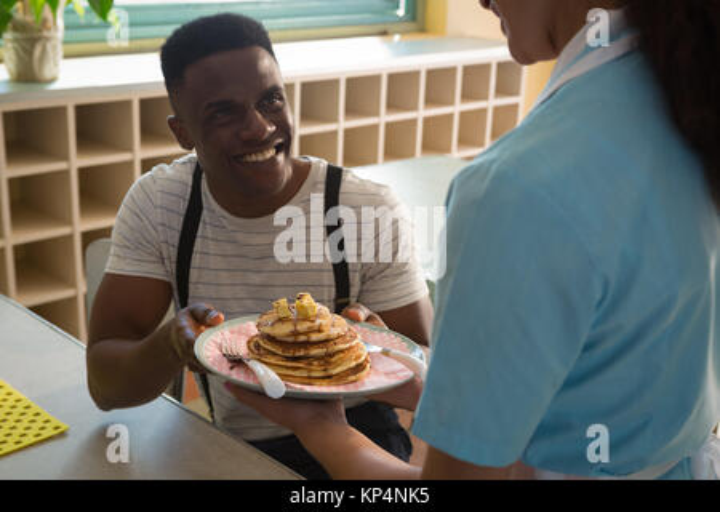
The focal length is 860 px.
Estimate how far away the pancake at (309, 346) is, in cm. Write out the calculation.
Opposite edges: (248, 347), (359, 340)
Actual span ≈ 15.0 cm
Apparent span = √((359 - 248)² + (347 - 340)²) = 111 px
Distance from the camera = focal length × actual span / apparent span = 860 × 15.0 / 111 = 116.2 cm
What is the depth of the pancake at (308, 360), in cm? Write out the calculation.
Opposite edges: (249, 354), (367, 354)
Actual span ≈ 15.5 cm
Apparent span = 367 - 249 = 118 px
Distance from the camera = focal length × actual span / apparent span = 860 × 15.5 / 118 = 113.0 cm
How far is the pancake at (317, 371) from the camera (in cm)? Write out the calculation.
Opposite edges: (264, 363), (370, 360)
Actual span ≈ 13.6 cm
Apparent span = √((370 - 264)² + (363 - 360)²) = 106 px
Distance from the camera = focal length × actual span / apparent span = 860 × 13.6 / 106 = 110.3 cm
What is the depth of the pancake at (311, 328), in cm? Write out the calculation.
Opposite edges: (269, 336), (347, 321)
Actual span ≈ 10.7 cm
Apparent span = √((347 - 269)² + (336 - 321)²) = 79 px
Distance from the camera = focal length × actual span / apparent span = 860 × 10.7 / 79 = 116.5 cm
